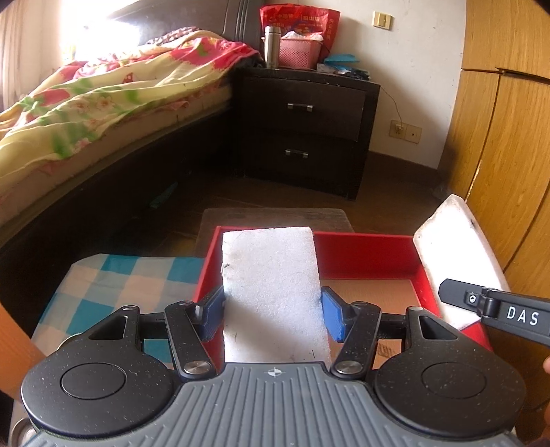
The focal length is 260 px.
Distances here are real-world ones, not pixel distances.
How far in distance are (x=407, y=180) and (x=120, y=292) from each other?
1.350m

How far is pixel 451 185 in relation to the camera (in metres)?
0.948

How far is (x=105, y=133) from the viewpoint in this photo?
0.396 meters

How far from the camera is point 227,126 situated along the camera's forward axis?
0.933m

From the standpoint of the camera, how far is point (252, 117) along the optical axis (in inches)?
36.30

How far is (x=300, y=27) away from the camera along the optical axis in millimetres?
908

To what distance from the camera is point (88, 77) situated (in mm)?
522

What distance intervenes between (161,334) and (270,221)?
365 mm

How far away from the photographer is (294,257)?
0.466 feet

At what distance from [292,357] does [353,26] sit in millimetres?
1338

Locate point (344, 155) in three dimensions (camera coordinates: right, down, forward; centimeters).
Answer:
(26.3, -28.9, 91.0)

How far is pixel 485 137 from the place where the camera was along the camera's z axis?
654 millimetres

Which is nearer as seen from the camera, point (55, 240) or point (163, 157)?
point (55, 240)

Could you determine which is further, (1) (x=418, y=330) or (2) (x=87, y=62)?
(2) (x=87, y=62)

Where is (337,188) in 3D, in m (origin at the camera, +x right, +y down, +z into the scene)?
(0.252, -0.177, 0.999)

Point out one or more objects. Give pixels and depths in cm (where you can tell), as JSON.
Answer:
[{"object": "bed", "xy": [103, 103], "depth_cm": 41.8}, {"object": "orange cylinder", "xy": [13, 347]}, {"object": "flat white foam slab", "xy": [271, 289], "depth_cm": 13.2}, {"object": "blue-and-white checked cloth", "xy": [113, 275], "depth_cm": 29.9}, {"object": "dark nightstand", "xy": [302, 127], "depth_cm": 88.9}, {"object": "red box", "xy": [364, 249], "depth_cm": 30.2}]

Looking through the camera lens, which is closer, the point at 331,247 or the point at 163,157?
the point at 331,247

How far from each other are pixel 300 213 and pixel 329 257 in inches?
6.91
